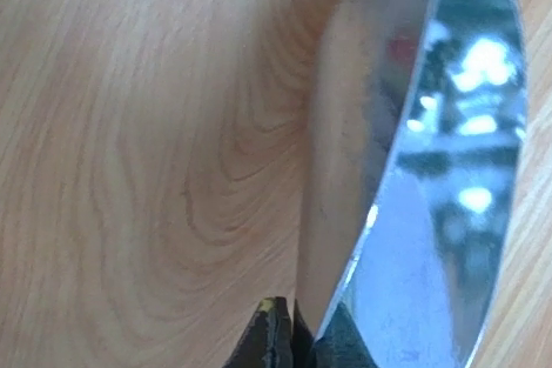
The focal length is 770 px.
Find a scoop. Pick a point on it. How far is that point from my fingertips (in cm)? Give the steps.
Where the fingertips would meet: pixel (304, 325), depth: about 14.9 cm
Scoop: pixel (419, 93), depth: about 14.1 cm
Ahead = object depth - fingertip depth = 14.1 - 14.9 = -0.8 cm
Right of the fingertips: about 2.1 cm
Down from the fingertips: about -4.4 cm
Total distance = sqrt(ahead^2 + right^2 + down^2) = sqrt((-0.8)^2 + 2.1^2 + (-4.4)^2) = 4.9 cm
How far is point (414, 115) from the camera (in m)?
0.141
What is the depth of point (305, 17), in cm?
18.2
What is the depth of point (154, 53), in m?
0.169
